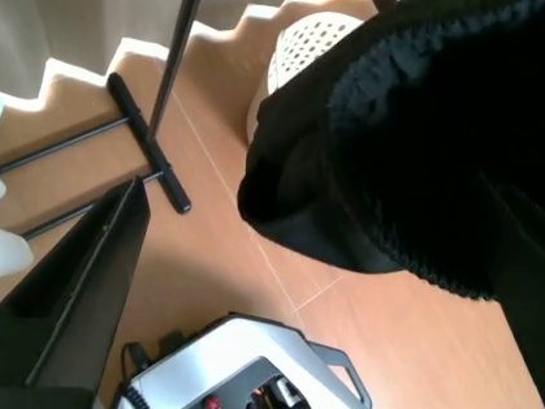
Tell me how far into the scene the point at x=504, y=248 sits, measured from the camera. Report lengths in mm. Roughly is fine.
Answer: 125
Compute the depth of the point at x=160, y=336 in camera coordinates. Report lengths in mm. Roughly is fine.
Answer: 1006
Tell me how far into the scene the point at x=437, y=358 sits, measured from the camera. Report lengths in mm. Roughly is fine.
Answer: 1266
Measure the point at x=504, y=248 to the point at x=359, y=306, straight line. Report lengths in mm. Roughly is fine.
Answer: 1138
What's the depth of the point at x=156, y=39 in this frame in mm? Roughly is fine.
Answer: 1102
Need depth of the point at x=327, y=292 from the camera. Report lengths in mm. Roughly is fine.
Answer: 1187
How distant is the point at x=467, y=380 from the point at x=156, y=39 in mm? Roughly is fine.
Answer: 1334
